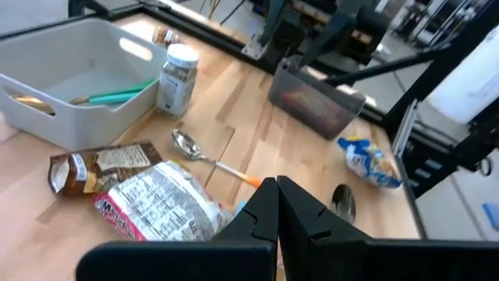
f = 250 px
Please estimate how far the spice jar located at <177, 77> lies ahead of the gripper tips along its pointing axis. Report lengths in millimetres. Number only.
278

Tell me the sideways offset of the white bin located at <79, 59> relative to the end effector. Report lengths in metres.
left 0.281

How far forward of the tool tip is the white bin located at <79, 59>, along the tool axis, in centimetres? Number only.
31.3

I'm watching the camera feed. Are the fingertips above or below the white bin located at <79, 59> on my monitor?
below

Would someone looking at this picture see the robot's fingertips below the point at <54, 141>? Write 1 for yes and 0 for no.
1

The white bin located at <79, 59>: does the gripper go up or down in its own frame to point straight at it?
up

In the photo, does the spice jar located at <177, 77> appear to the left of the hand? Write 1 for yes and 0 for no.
1

